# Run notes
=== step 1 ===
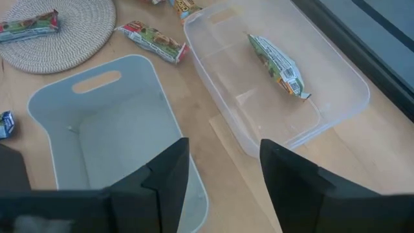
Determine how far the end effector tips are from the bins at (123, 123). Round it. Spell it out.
Twenty-two centimetres
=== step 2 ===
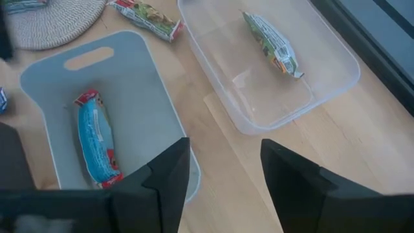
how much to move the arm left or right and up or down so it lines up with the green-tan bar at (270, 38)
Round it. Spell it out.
Right: eight centimetres; up: six centimetres
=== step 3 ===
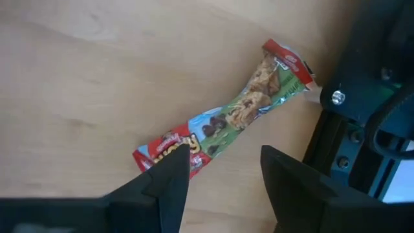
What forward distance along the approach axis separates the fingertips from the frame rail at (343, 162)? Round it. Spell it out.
Two centimetres
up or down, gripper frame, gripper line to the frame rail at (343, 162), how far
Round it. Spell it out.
Down: two centimetres
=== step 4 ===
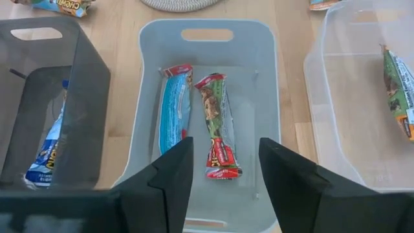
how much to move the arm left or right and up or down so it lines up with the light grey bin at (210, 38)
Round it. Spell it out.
Left: one centimetre; up: five centimetres
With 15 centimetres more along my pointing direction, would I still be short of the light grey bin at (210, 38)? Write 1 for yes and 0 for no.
1
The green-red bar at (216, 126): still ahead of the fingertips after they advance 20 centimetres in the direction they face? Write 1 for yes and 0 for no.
0
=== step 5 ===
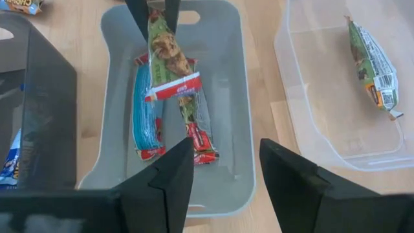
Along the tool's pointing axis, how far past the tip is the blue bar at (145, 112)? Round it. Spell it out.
Twelve centimetres
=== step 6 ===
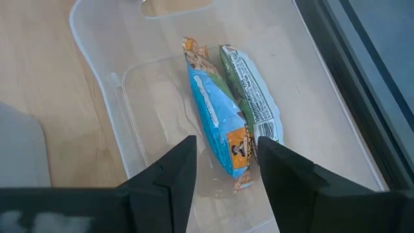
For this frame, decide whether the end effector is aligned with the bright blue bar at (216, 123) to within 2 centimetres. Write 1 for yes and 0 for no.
1
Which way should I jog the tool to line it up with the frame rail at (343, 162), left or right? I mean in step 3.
Right
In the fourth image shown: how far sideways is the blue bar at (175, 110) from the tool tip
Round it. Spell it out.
Left: five centimetres
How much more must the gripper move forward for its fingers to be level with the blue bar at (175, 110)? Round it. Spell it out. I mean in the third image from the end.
Thirteen centimetres
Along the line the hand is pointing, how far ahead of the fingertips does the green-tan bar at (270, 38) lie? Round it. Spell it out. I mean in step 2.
Twenty-two centimetres
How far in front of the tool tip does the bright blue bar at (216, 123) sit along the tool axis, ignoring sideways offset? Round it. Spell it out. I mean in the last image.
Six centimetres
